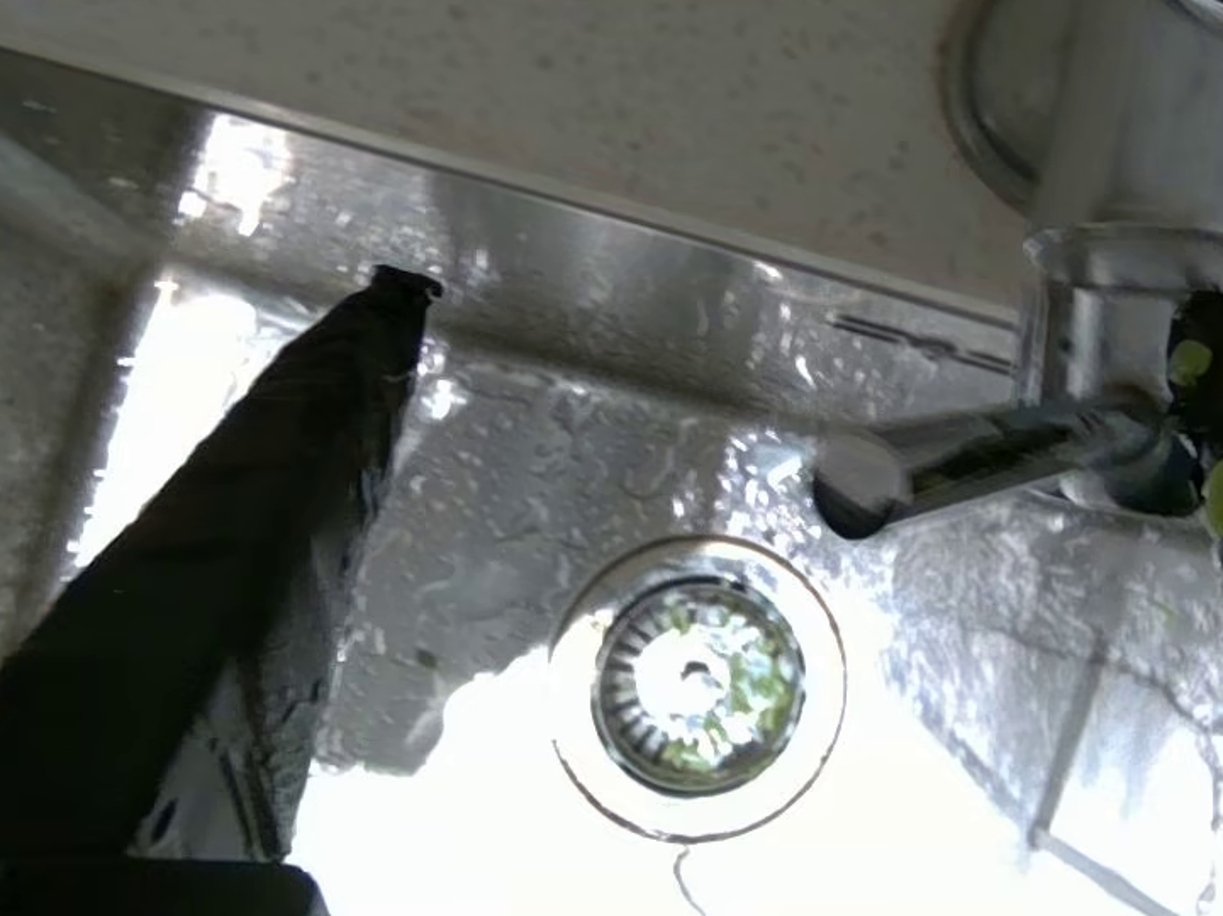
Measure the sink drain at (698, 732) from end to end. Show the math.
Real size ≈ 11.1 cm
Endpoints: (698, 540), (698, 838)
Size in the image = 838 - 540 = 298 px
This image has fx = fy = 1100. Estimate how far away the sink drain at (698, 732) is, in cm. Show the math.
Depth = focal length × real size / size in the image = 1100 × 11.1 / 298 = 41.0 cm
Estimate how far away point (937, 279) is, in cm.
20.8
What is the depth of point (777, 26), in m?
0.202
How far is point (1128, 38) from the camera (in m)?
0.153
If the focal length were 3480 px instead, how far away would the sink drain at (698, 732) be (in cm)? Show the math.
Depth = focal length × real size / size in the image = 3480 × 11.1 / 298 = 129.6 cm
